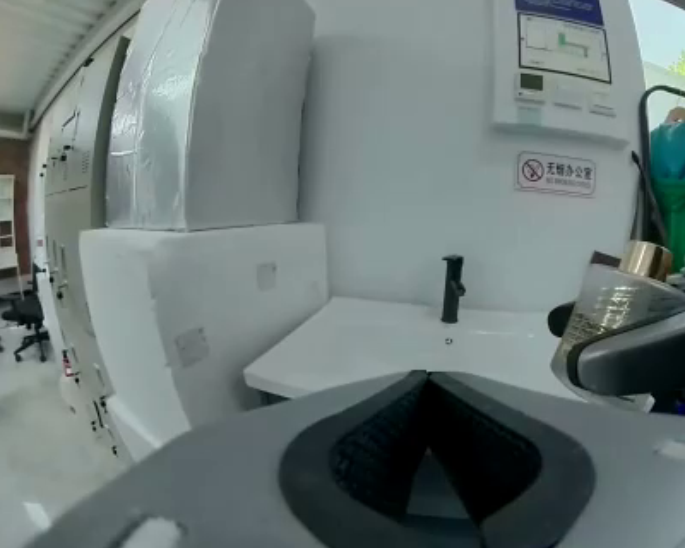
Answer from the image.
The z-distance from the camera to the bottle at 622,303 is 8 centimeters.
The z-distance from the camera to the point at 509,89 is 49 centimeters.
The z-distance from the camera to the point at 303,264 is 69 centimeters.
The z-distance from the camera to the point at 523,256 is 59 centimeters.
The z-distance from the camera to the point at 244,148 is 53 centimeters.
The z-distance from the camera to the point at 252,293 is 54 centimeters.
